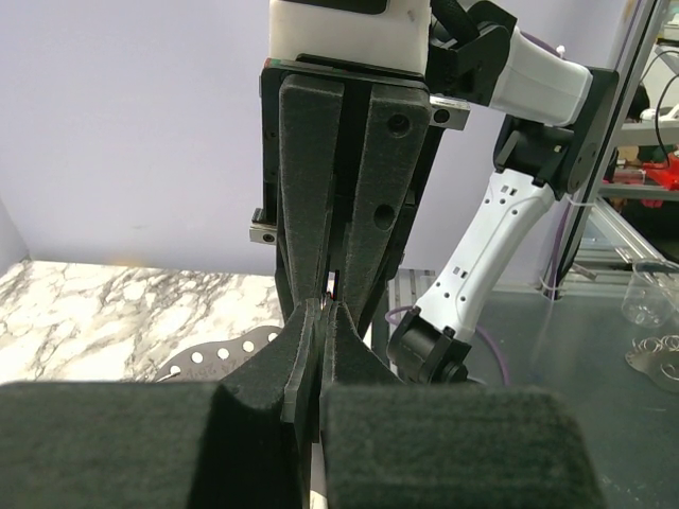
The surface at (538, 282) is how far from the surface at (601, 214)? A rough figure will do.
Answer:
39 centimeters
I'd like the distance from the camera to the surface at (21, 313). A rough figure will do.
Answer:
70 centimeters
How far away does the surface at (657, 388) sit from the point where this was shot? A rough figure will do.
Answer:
59 centimeters
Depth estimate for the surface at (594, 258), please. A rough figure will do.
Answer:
87 centimeters
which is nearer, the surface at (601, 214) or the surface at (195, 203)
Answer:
the surface at (195, 203)
